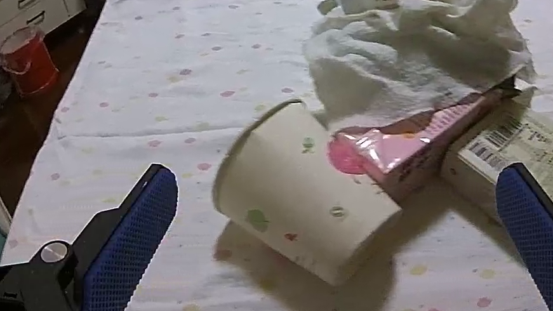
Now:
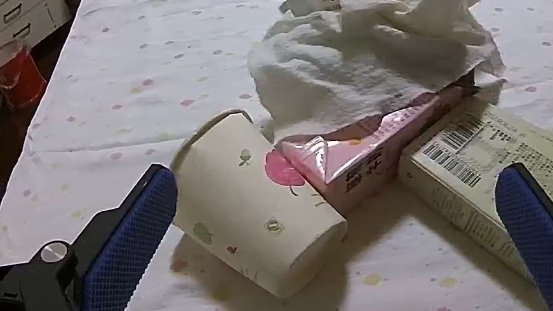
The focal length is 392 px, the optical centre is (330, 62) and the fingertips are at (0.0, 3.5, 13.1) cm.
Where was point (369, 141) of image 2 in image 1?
[422, 135]
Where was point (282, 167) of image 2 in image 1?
[343, 156]
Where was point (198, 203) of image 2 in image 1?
[257, 189]
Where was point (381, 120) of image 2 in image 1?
[433, 116]
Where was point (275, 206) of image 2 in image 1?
[338, 194]
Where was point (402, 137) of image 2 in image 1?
[450, 134]
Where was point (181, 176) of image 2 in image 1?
[240, 162]
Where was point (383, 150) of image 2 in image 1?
[433, 145]
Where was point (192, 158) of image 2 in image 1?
[253, 144]
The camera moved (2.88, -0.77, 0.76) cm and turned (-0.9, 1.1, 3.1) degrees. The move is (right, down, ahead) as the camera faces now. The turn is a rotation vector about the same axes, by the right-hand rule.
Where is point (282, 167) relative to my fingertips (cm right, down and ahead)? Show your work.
Match in image 1: (343, 156)
Lens distortion: small
With the camera's turn undone = (343, 156) rotated by (0.9, -1.1, -3.1) degrees = (340, 149)
Parallax in x = 340 - 282 = 58 px
Pixels from centre = 340 - 330 = 10 px
Depth = (focal length * move right - pixels from centre * move ahead) / parallax = (392 * 2.88 - 10 * 0.76) / 58 = (1128.96 - 7.6) / 58 = 1121.36 / 58 = 19.3 cm
Right of the camera ~ -2.5 cm
Down from the camera ~ 5.3 cm
From the fingertips = (right, down, depth) - fingertips = (-2.5, 5.3, 19.3) - (0.0, 3.5, 13.1) = (-2.5, 1.8, 6.2) cm
Would closing now pinch that exact spot? no
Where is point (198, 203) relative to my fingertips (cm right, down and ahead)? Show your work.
Match in image 1: (257, 189)
Lens distortion: too large to triangulate
Estimated depth ~ 17.7 cm
Right of the camera ~ -6.5 cm
Down from the camera ~ 6.9 cm
From the fingertips = (right, down, depth) - fingertips = (-6.5, 6.9, 17.7) - (0.0, 3.5, 13.1) = (-6.5, 3.4, 4.6) cm
Would closing now pinch that exact spot? no
